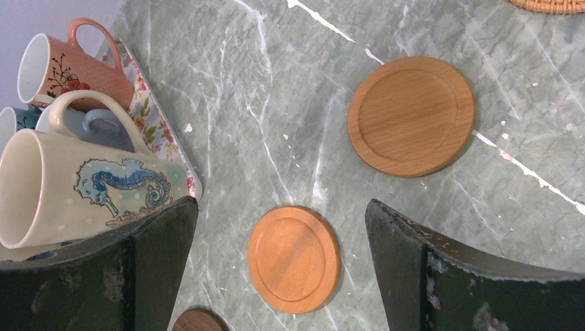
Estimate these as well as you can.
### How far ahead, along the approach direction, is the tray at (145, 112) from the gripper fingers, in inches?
8.7in

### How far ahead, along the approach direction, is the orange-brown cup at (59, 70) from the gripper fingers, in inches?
7.9in

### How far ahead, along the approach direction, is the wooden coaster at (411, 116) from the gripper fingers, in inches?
3.4in

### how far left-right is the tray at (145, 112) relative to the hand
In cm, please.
Left: 18.9cm

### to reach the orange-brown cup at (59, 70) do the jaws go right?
No

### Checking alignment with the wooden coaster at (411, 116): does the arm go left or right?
Right

